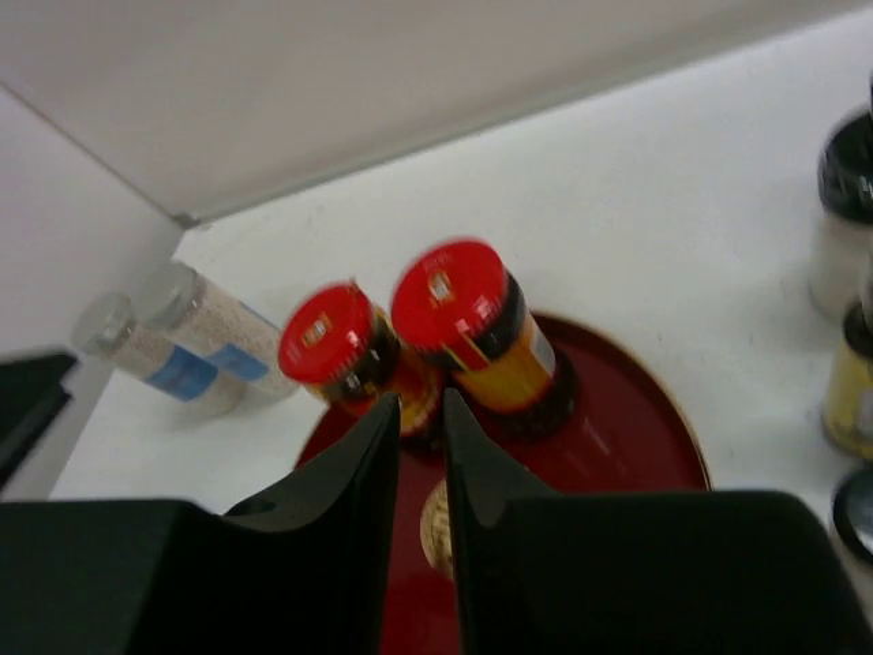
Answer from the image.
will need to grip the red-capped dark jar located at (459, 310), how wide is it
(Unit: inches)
I'd estimate 2.1 inches.

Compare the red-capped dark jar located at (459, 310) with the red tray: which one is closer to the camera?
The red-capped dark jar is closer.

